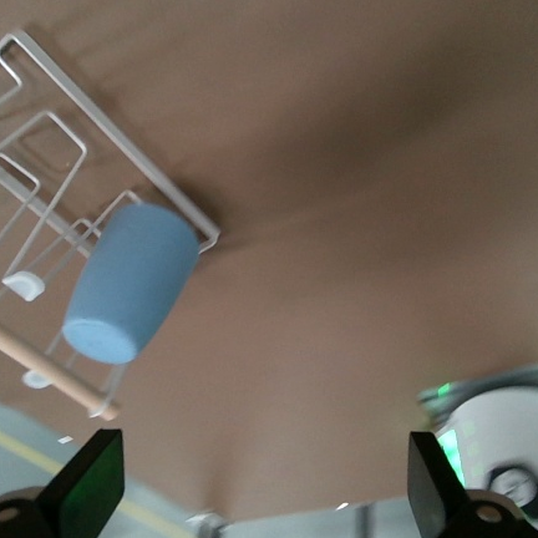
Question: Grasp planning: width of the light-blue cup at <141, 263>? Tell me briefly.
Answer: 6.7 cm wide.

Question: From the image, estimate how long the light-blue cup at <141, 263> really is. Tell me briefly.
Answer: I'd guess 12.0 cm.

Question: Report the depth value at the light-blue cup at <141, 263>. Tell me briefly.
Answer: The light-blue cup at <141, 263> sits about 33.7 cm away.

